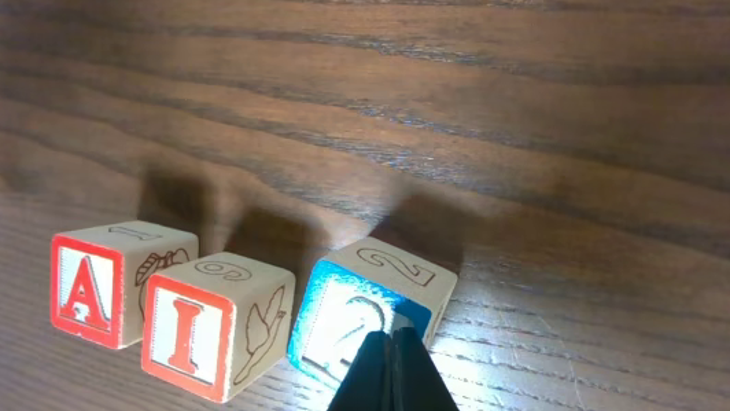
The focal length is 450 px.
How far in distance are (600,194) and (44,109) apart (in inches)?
7.90

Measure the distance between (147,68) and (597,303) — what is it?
160mm

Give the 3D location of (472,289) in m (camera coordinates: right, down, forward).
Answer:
(0.030, 0.023, 0.122)

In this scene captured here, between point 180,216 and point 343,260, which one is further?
point 180,216

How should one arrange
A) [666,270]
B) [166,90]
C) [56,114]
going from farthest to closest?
[56,114]
[166,90]
[666,270]

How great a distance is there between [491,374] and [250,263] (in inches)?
3.14

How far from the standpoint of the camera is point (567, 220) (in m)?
0.11

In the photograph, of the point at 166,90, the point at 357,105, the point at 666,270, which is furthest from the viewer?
the point at 166,90

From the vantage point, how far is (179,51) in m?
0.15

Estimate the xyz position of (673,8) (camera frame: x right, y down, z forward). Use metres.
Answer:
(0.071, -0.045, 0.098)

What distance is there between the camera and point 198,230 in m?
0.16

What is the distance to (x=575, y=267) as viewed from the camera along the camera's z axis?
11.1 centimetres

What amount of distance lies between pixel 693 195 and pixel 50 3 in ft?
0.73

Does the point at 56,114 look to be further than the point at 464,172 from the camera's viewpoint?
Yes

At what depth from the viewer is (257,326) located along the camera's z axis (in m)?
0.13

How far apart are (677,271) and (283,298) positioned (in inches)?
4.16

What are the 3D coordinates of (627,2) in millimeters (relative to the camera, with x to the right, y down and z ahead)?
(62, -48, 101)

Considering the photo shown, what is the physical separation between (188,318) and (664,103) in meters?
0.13

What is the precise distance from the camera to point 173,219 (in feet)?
0.52

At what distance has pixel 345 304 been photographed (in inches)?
4.16

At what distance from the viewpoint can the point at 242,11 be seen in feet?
0.46

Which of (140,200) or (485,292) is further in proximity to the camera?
(140,200)

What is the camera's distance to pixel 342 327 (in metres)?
0.11
